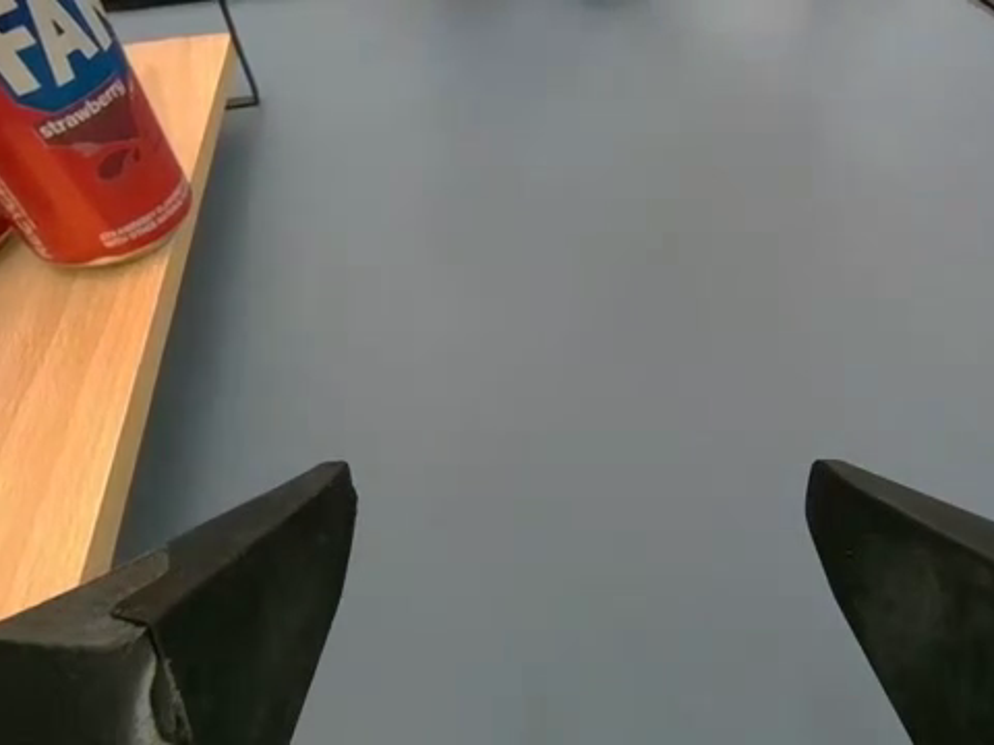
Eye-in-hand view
The gap between the jaw tips and the red can seen at column 59, row 125 is about 234 mm.
